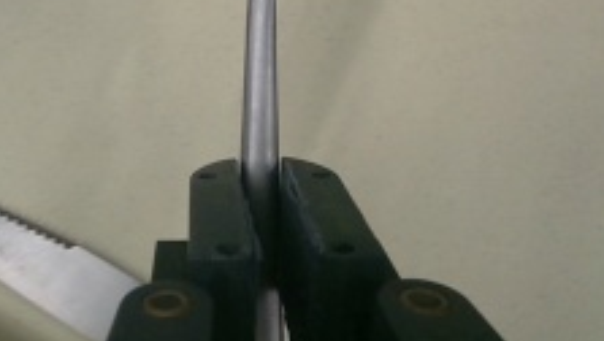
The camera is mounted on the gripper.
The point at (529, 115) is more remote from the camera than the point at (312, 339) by 108 millimetres.
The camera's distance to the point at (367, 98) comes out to 178 millimetres.
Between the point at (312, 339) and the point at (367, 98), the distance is 112 millimetres.
